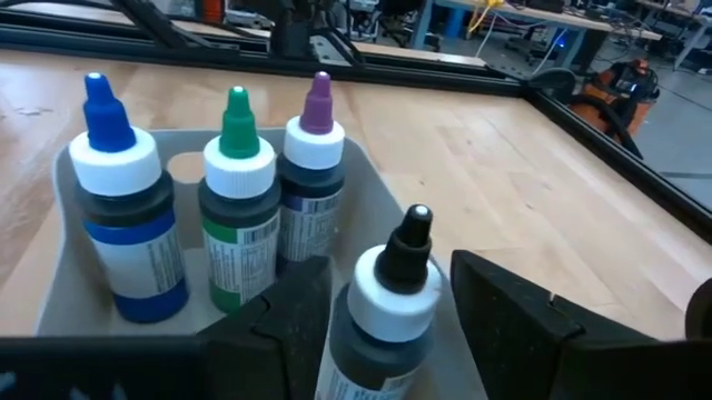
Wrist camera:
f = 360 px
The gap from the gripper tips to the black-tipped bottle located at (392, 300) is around 16 mm.
